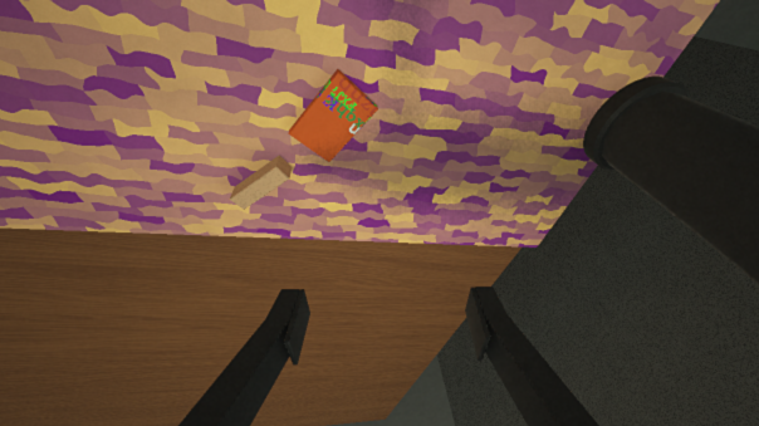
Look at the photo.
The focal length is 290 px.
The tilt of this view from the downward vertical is 40 deg.
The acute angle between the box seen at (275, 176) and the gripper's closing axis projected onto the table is 32 deg.
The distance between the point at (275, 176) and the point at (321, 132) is 5 cm.
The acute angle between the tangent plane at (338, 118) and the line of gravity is 90 deg.
